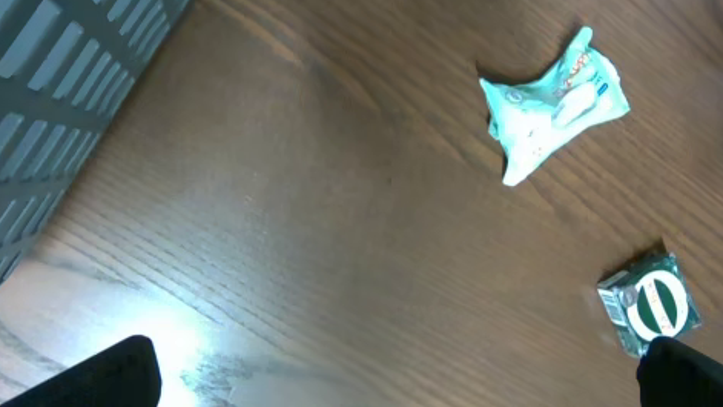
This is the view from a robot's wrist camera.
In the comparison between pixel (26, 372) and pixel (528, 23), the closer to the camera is pixel (26, 372).
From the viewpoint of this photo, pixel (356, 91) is 36 cm away.
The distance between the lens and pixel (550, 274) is 39 cm.
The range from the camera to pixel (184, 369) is 34 cm.
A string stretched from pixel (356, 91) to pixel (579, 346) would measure 27 cm.
